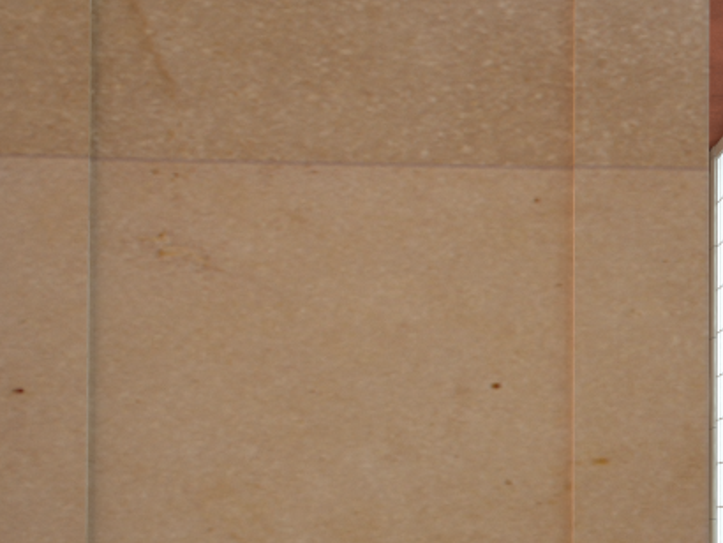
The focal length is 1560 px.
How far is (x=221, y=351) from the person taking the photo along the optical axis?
6322mm

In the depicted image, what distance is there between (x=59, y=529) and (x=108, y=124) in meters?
1.62

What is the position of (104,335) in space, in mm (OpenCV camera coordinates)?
(-1012, 263, 6344)

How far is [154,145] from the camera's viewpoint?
21.2 feet

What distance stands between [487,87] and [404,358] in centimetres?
115

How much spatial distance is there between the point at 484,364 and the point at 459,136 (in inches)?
36.4

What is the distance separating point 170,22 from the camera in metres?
6.55

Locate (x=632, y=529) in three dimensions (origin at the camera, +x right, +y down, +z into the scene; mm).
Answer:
(1080, 1024, 6127)

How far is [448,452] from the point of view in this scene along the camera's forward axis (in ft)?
20.4

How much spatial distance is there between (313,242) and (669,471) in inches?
66.9

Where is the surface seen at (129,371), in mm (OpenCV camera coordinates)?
(-916, 401, 6319)

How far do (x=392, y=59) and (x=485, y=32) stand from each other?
394mm

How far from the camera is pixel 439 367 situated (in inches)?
248

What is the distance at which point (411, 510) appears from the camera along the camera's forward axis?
619 centimetres

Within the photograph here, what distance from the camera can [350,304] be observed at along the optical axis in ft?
20.8

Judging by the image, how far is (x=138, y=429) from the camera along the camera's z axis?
6278 millimetres

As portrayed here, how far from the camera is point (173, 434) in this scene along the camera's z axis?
6271 mm

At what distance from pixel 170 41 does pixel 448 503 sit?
2.15m
